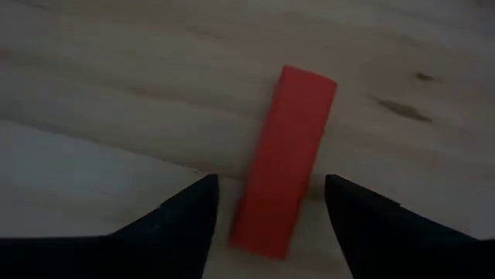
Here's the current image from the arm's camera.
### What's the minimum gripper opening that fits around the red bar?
2.4 cm wide.

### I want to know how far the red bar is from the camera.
Depth: 10.3 cm.

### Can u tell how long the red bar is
I'd guess 7.7 cm.

